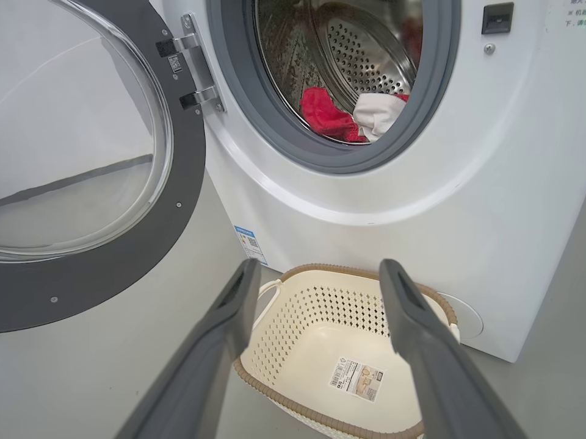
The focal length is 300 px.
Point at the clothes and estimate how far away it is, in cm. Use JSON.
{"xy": [329, 116], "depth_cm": 47.3}
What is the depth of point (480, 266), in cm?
36.1
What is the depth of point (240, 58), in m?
0.43
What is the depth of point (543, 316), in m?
0.50
